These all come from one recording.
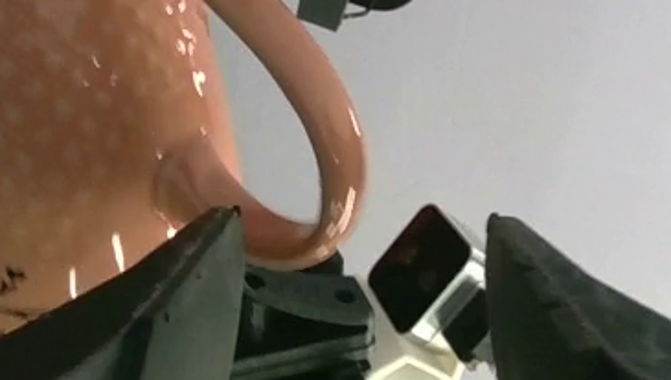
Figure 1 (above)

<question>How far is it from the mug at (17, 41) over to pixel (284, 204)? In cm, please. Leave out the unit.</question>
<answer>63.3</answer>
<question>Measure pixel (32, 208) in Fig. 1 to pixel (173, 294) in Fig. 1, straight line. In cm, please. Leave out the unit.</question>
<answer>5.5</answer>
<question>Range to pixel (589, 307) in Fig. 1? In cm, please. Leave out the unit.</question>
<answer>9.7</answer>
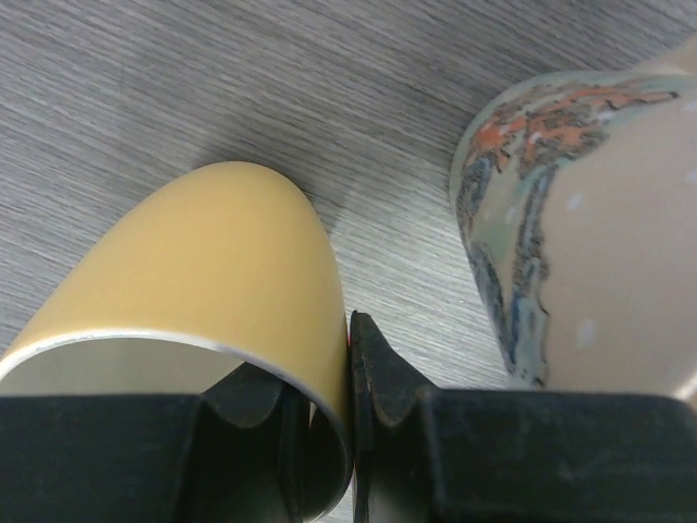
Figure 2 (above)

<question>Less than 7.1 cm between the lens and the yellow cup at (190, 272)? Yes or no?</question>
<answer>no</answer>
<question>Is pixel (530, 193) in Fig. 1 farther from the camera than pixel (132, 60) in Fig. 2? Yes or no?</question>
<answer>yes</answer>
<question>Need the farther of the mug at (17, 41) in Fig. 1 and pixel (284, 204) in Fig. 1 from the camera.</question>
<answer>pixel (284, 204) in Fig. 1</answer>
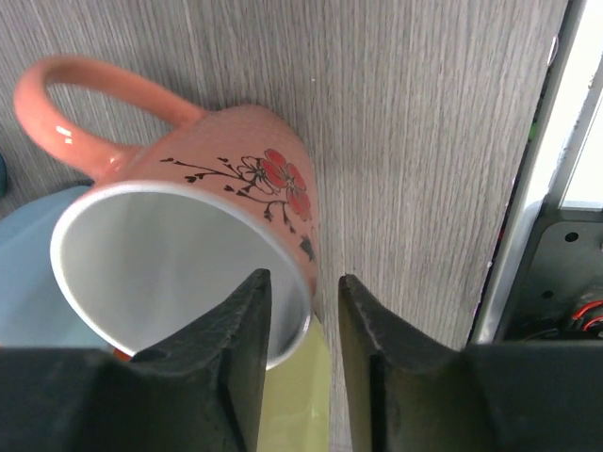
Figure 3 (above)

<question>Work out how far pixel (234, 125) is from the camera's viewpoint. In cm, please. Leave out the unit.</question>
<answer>15.2</answer>
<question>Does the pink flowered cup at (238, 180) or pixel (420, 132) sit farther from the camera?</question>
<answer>pixel (420, 132)</answer>
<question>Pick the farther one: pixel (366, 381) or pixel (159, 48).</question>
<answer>pixel (159, 48)</answer>
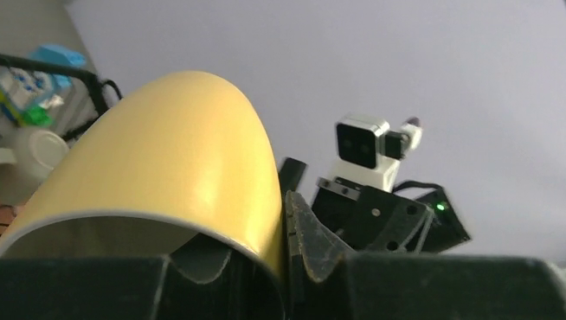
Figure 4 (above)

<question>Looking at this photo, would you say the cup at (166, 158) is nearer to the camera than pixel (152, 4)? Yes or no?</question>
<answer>yes</answer>
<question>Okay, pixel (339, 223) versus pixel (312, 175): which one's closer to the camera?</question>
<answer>pixel (339, 223)</answer>
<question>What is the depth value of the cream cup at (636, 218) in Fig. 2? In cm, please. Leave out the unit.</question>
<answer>6.7</answer>
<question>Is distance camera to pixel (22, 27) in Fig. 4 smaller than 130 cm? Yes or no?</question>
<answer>yes</answer>
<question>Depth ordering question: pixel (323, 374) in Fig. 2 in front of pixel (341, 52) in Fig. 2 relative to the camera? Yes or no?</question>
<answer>yes</answer>
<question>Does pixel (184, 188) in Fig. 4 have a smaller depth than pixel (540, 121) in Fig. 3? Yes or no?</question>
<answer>yes</answer>
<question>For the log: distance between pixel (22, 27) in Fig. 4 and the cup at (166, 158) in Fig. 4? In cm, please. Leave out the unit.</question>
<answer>81.2</answer>
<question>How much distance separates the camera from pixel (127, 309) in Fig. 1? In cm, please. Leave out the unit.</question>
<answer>9.9</answer>
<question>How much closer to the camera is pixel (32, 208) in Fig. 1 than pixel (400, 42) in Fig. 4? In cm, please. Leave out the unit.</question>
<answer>60.7</answer>
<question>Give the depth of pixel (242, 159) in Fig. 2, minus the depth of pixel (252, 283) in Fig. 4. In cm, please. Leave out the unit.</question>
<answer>6.6</answer>
